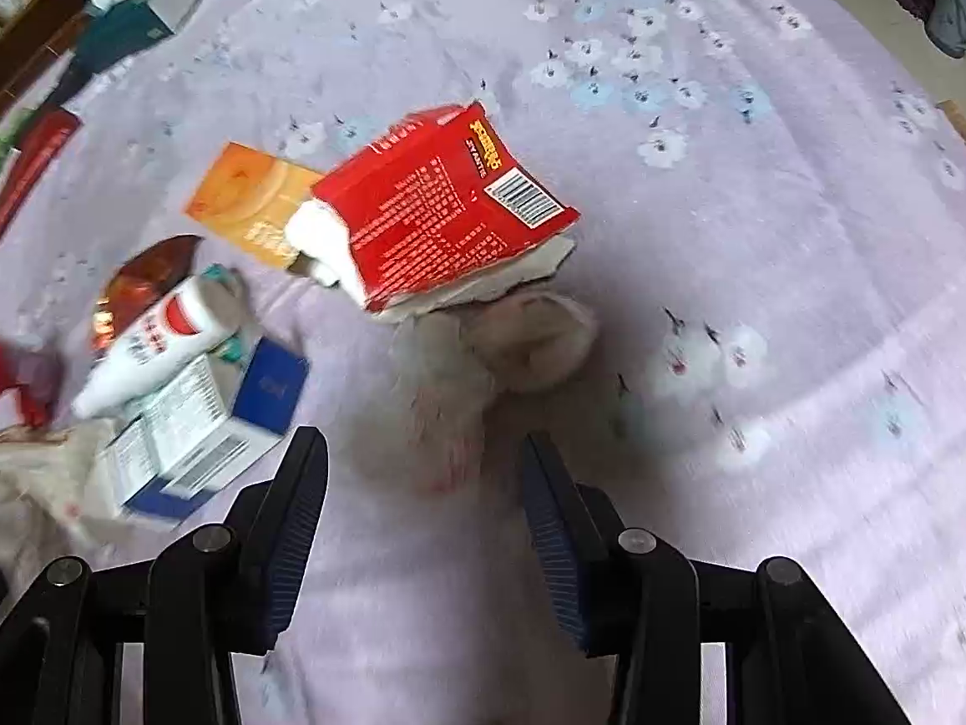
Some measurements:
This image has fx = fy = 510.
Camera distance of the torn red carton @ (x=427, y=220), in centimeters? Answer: 19.7 cm from the camera.
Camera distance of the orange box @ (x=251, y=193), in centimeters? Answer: 22.6 cm from the camera.
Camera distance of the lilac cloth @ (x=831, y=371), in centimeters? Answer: 13.2 cm from the camera.
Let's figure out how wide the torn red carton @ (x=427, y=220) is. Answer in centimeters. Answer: Best guess: 8.8 cm.
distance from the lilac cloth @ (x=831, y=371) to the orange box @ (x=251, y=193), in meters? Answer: Estimated: 0.249 m.
